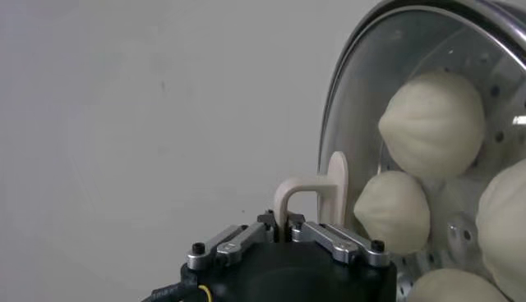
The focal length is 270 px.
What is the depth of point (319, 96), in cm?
47.5
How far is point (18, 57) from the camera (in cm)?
45.1
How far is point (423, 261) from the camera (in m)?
0.235
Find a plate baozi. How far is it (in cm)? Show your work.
Location: (431, 121)
Edge pixels: (431, 72), (431, 176)
Size in pixels = 176 - 72 = 104 px
Physical size: about 7.3 cm
Depth = focal length * physical size / size in pixels = 270 * 7.3 / 104 = 19.0 cm
